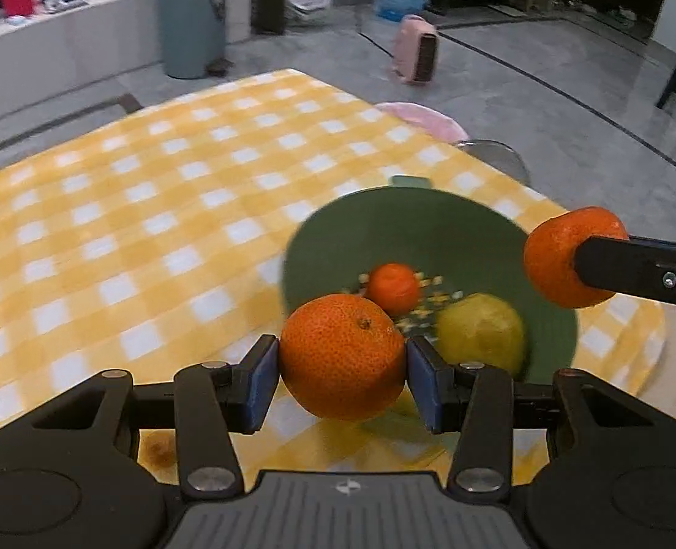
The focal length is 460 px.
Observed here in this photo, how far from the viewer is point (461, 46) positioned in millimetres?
2018

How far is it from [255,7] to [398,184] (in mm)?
1857

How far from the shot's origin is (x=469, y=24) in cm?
234.4

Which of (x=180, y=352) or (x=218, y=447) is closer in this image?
(x=218, y=447)

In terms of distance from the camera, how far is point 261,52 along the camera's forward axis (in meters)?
1.710

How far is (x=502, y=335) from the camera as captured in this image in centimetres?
28.9

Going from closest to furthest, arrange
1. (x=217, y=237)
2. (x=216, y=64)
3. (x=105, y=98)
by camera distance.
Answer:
(x=217, y=237)
(x=105, y=98)
(x=216, y=64)

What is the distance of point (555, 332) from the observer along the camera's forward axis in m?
0.286

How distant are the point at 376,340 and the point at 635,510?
0.344 feet

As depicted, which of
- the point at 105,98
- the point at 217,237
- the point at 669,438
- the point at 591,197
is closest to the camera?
the point at 669,438

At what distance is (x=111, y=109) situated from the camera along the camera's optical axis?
133.0 centimetres

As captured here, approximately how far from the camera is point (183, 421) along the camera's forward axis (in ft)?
0.269

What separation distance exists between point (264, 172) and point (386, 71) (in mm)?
1427

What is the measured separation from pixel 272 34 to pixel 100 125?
3.208ft

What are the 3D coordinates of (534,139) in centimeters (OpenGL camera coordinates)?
(69.3, 46.8, -145.3)

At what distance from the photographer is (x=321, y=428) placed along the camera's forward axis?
0.288 meters

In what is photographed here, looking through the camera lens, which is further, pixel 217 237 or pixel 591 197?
pixel 591 197

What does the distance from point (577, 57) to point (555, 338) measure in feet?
9.106

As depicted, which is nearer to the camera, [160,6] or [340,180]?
[340,180]

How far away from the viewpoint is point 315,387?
14.5 centimetres

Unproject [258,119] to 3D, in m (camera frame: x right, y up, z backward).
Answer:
(-0.101, 0.194, -0.545)

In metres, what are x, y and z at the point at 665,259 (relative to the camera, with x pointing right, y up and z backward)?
(0.106, 0.002, -0.120)

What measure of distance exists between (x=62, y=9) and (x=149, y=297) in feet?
4.946
